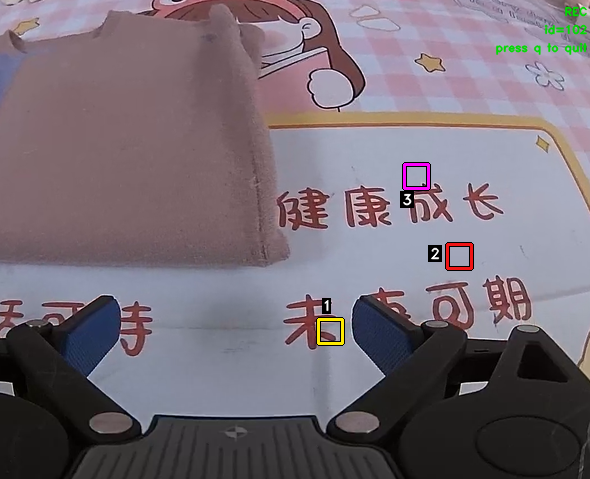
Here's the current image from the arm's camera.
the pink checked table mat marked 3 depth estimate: 24cm
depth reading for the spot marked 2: 22cm
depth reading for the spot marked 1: 19cm
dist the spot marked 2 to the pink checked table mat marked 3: 6cm
